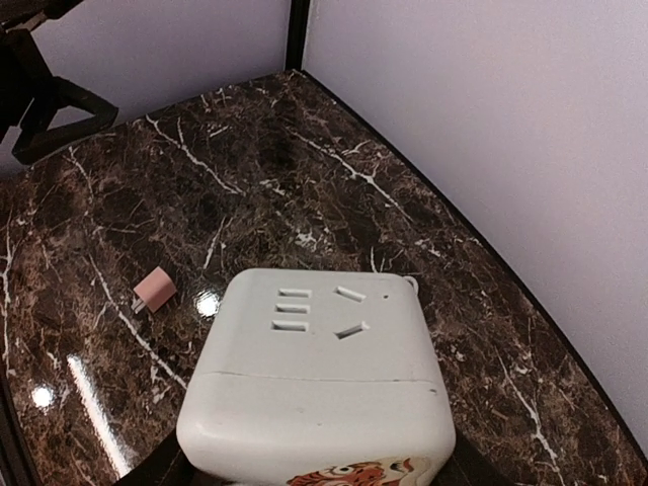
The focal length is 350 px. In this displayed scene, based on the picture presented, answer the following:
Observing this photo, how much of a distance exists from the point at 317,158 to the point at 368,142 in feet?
0.364

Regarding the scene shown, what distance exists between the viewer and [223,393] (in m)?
0.062

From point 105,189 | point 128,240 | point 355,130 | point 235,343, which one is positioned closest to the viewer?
point 235,343

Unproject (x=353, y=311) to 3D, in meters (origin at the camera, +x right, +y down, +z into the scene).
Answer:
(0.010, 0.017, 0.084)

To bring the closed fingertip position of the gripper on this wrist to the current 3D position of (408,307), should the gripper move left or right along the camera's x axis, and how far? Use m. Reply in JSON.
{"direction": "right", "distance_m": 0.024}

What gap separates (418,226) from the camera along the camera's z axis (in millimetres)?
519

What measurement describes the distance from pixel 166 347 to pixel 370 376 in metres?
0.369

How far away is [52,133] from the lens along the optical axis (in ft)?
0.557

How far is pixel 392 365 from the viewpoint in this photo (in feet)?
0.227

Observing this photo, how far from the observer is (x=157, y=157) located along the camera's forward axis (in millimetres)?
528

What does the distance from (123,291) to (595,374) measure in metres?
0.737

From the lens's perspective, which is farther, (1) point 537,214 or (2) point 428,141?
(2) point 428,141

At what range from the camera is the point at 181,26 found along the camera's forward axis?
0.539 metres

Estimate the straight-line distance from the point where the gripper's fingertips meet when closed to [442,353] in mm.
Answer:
370

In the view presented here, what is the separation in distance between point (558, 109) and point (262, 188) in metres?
0.436

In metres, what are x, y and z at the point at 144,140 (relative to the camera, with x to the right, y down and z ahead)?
(-0.301, -0.183, 0.546)

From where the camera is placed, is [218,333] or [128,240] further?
[128,240]

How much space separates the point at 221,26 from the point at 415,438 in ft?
2.442

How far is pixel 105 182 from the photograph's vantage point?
0.487m

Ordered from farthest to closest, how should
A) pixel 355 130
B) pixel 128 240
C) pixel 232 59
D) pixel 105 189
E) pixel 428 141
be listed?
1. pixel 232 59
2. pixel 355 130
3. pixel 428 141
4. pixel 105 189
5. pixel 128 240

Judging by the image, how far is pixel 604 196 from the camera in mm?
337

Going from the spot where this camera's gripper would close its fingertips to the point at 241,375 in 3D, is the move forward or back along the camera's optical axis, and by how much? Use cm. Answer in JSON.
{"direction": "back", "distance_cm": 2.8}

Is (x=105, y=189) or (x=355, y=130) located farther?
(x=355, y=130)

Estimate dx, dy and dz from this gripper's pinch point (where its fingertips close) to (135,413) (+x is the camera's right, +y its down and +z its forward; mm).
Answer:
(-202, 139, 229)

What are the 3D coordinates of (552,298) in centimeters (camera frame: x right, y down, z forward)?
(38.2, 8.7, 46.4)

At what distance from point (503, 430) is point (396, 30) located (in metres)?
0.628

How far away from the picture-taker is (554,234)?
0.427 meters
